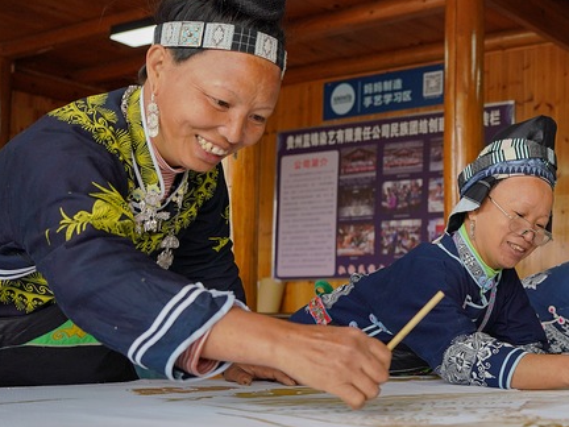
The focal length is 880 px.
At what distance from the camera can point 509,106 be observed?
292 inches

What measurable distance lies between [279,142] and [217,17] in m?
7.18

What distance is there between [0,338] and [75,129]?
0.48 m

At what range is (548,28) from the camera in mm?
6307

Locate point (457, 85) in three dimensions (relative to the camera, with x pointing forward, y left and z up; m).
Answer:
(5.41, -1.07, 0.79)

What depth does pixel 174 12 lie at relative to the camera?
67.8 inches

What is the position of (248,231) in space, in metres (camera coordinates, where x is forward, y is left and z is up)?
(3.83, 0.15, -0.08)

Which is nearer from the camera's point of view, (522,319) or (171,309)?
(171,309)

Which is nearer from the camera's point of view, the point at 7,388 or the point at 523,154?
the point at 7,388

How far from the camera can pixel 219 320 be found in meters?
1.25

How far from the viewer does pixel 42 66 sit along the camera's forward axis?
361 inches

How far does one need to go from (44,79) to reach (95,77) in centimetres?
50

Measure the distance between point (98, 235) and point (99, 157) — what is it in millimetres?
251

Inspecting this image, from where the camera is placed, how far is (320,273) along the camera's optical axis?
830 centimetres

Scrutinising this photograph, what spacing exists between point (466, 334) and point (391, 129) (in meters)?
6.05

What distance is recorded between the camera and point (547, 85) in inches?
283

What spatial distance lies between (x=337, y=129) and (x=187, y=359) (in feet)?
23.8

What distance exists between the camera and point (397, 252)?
7.85 metres

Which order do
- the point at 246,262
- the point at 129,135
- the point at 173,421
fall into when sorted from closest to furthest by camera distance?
the point at 173,421 < the point at 129,135 < the point at 246,262

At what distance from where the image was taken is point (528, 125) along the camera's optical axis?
2461 mm

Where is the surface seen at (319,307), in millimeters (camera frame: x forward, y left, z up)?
(2474, -99, -265)

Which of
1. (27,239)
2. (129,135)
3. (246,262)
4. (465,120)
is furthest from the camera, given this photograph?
(465,120)

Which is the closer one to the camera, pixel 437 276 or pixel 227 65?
pixel 227 65
